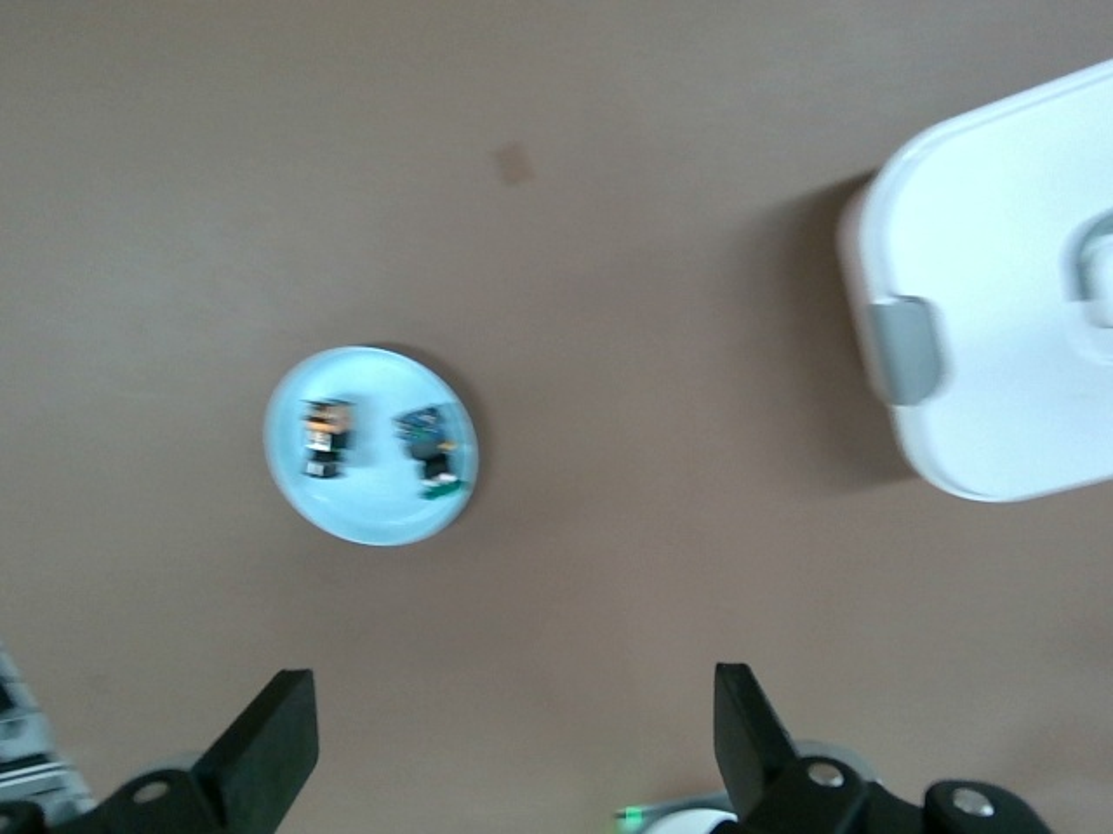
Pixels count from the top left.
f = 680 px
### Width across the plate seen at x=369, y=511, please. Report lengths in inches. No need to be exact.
8 inches.

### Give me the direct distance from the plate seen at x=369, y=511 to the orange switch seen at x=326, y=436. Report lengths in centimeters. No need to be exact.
9 centimeters.

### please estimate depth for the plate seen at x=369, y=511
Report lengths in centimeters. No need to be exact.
62 centimeters.

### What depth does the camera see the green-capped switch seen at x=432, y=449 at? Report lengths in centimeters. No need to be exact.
57 centimeters.

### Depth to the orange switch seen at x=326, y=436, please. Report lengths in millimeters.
581 millimeters.

